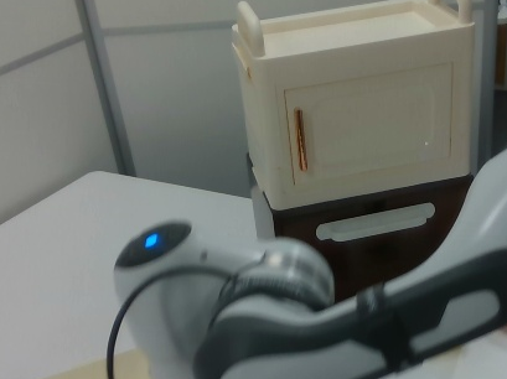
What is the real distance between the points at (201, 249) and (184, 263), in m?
0.018
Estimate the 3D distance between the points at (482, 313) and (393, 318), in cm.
6.1
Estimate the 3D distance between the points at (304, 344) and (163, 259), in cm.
14.1
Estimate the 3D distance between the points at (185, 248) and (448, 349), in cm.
21.7
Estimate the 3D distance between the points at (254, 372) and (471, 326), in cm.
15.2
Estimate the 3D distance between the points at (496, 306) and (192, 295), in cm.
23.8
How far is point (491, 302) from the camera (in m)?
0.509
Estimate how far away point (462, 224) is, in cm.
52.5
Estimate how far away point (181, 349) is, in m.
0.620
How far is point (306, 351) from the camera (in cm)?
51.9
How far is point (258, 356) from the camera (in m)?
0.519
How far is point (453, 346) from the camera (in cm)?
52.6
